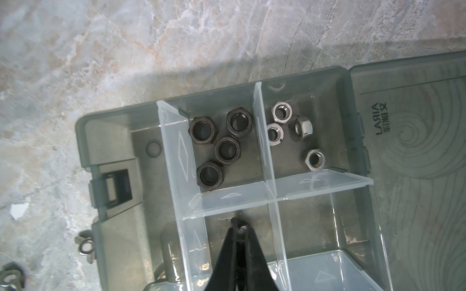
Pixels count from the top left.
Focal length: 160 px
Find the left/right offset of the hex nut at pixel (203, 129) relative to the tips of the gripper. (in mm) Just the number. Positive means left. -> +31
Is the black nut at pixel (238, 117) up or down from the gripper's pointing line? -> up
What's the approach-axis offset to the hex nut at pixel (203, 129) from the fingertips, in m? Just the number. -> 0.079
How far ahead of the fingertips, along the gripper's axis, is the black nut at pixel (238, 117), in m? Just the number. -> 0.084
